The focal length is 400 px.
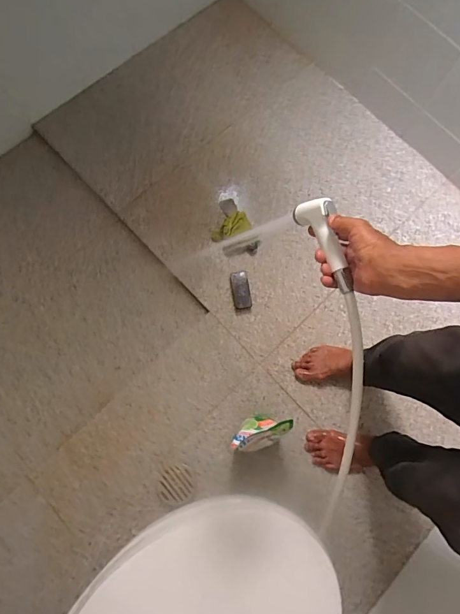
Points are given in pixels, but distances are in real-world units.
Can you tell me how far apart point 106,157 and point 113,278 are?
0.391m

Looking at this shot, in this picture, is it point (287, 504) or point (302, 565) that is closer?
point (302, 565)

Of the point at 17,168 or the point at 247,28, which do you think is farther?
the point at 247,28

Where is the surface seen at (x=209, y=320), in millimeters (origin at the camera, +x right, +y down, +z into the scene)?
(-57, 36, 1104)

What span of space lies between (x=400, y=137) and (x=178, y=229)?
0.775 metres

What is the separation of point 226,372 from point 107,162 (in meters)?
0.740

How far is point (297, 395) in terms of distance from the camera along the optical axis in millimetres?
1071

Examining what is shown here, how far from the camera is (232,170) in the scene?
47.99 inches

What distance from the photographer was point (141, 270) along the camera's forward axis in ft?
3.774

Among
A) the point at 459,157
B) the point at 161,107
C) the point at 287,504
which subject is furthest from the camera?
the point at 161,107

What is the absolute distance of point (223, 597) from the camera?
62.1 centimetres

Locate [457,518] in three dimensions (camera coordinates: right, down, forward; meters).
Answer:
(0.285, 0.264, 0.501)

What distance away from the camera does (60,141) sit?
1202 mm

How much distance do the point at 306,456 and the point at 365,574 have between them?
0.299 meters

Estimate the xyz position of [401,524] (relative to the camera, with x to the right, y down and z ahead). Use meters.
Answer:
(0.427, 0.540, 1.001)

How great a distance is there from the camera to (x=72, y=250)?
116.4 cm

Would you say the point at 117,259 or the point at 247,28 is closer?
the point at 117,259

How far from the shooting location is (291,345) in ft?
3.596

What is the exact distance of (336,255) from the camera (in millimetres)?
523

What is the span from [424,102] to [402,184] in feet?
0.767

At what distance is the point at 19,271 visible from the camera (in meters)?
1.156

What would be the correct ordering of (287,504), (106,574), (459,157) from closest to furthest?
(106,574) → (287,504) → (459,157)

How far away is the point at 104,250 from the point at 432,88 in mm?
1030
